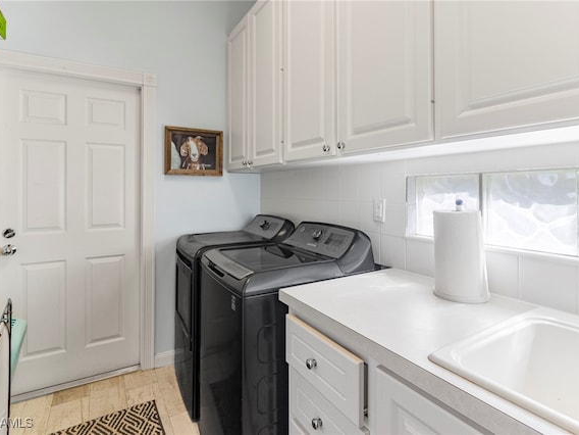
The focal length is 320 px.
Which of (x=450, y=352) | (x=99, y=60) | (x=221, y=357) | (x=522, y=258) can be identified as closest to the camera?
(x=450, y=352)

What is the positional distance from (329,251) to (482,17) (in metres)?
1.06

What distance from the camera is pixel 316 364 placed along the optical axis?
0.99 m

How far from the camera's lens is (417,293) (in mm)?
1174

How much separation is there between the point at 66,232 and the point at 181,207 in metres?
0.72

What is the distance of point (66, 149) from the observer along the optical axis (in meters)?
2.03

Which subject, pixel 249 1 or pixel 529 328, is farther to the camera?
pixel 249 1

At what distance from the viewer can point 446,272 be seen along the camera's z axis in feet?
3.62

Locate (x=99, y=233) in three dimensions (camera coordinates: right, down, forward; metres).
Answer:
(-1.27, 0.11, 2.14)

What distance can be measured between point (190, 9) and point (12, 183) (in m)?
1.65

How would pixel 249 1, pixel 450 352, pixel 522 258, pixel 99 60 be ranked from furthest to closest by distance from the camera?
pixel 249 1
pixel 99 60
pixel 522 258
pixel 450 352

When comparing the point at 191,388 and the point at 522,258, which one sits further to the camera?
the point at 191,388

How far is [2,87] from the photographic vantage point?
1861mm

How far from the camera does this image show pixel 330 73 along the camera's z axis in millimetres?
1353

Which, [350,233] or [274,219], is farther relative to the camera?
[274,219]

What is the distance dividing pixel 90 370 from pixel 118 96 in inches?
72.7

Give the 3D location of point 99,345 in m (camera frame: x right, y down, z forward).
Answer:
(-1.29, 0.87, 2.17)

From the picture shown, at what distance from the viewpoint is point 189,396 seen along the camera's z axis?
1.83 m

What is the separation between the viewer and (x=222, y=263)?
1.42m

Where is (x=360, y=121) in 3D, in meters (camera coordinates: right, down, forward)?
(0.27, -0.36, 1.21)

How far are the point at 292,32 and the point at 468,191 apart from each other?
3.71ft

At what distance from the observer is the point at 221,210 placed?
249cm

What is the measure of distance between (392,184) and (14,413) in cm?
244
